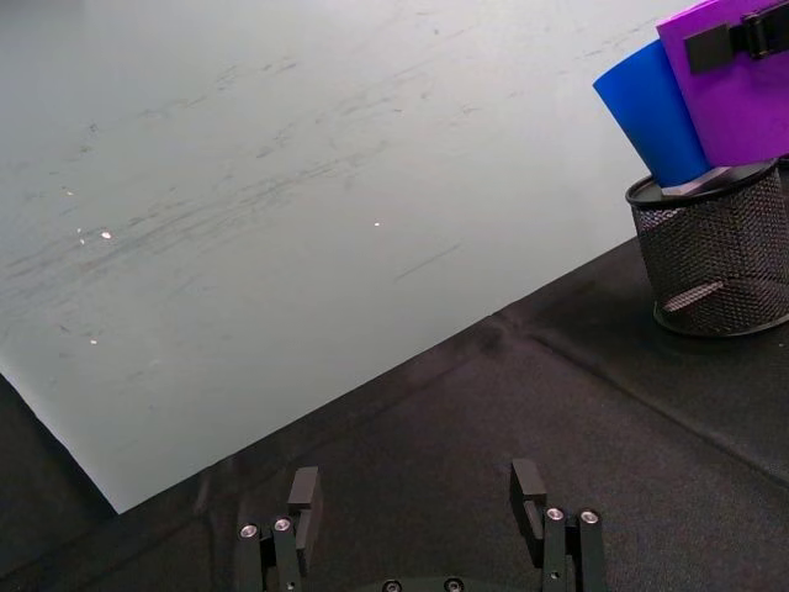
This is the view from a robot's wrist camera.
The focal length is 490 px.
Check the length of the blue cup at [639, 89]. Use cm. Tell me briefly.
=> around 7.9cm
How much is the width of the blue cup at [639, 89]? Use cm. Tell me briefly.
=> I'd say 3.6cm.
